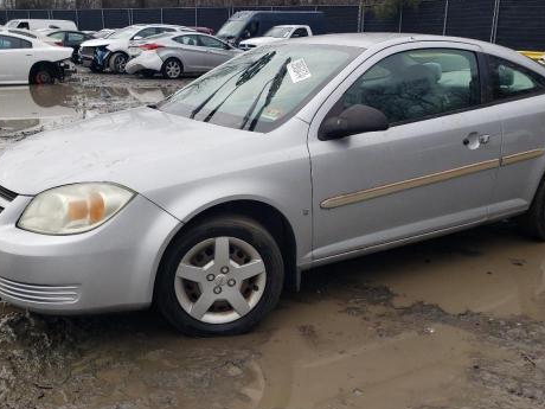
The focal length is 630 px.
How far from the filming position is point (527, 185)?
182 inches

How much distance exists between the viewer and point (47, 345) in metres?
3.43

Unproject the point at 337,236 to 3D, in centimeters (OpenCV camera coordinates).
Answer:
(39, 19, 377)

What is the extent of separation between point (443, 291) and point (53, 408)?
248 centimetres

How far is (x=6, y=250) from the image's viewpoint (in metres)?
3.11

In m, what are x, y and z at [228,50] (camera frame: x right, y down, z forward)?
(-1.39, -4.81, 19.68)

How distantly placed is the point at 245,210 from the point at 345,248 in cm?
70

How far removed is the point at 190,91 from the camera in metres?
4.67

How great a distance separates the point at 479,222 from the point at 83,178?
272 cm

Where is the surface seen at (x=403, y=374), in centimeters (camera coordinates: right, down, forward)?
(66, 85, 318)

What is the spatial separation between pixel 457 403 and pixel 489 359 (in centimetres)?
48

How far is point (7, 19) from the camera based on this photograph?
155 feet

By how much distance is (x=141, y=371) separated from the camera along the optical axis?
3210mm

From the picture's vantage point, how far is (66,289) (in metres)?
3.10

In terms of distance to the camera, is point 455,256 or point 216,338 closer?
point 216,338

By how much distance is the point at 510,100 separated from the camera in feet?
14.7

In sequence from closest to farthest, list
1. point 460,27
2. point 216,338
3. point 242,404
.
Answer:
point 242,404
point 216,338
point 460,27

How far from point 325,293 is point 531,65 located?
2.37 metres

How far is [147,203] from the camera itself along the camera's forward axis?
316cm

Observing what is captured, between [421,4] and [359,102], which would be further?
[421,4]

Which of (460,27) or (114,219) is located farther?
(460,27)

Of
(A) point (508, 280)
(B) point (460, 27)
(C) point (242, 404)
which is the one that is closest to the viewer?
(C) point (242, 404)

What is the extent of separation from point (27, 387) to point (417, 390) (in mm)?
1859
